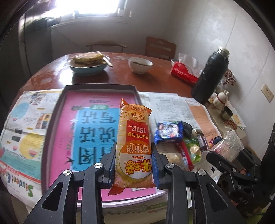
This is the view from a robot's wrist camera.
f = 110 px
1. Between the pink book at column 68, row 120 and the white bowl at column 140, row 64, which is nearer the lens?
That would be the pink book.
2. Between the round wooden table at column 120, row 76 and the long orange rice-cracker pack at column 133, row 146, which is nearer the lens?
That would be the long orange rice-cracker pack.
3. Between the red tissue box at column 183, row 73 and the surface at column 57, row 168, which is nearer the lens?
That would be the surface at column 57, row 168.
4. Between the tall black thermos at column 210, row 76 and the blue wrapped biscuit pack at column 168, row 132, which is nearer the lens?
That would be the blue wrapped biscuit pack.
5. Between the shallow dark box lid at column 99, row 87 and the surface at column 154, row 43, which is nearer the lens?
That would be the shallow dark box lid at column 99, row 87.
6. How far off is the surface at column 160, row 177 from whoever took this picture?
Somewhere near 7.1 centimetres.
